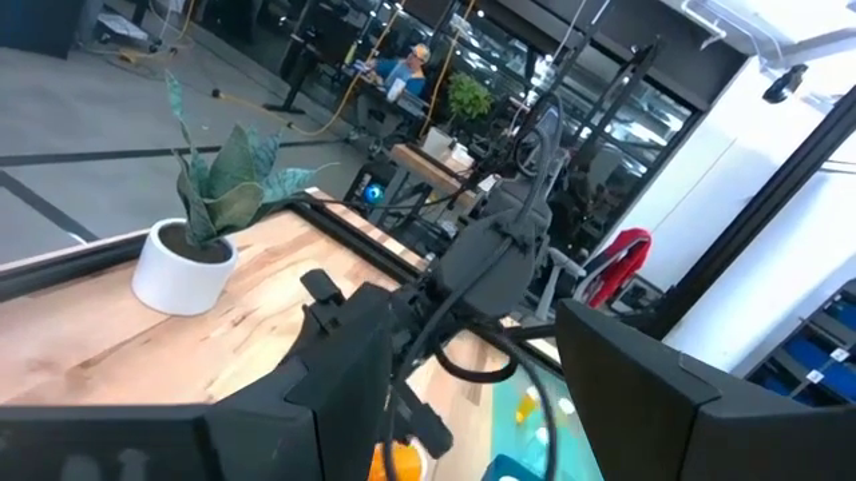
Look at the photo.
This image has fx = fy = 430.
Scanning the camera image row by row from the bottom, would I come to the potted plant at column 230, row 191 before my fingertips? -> No.
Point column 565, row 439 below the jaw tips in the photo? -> Yes.
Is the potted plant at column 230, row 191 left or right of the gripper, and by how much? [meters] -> Around 0.211 meters to the left.
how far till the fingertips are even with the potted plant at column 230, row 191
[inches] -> Looks like 12.7 inches.
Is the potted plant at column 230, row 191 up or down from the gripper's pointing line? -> It's down.
